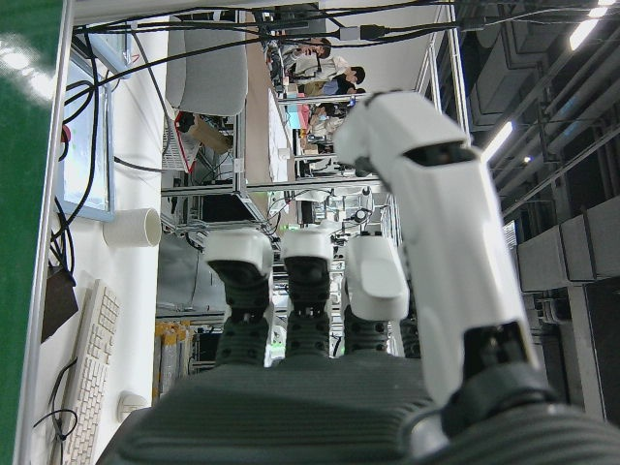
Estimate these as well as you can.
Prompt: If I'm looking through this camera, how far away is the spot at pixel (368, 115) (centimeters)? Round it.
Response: 13 cm.

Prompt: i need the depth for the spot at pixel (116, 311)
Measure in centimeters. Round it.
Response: 93 cm.

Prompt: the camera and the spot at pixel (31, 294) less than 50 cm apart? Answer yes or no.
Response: Yes.

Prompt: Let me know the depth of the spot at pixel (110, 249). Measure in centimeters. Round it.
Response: 98 cm.

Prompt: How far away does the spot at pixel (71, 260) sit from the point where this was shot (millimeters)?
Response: 755 mm.

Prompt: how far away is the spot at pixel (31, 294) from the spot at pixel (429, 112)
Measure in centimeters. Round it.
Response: 31 cm.

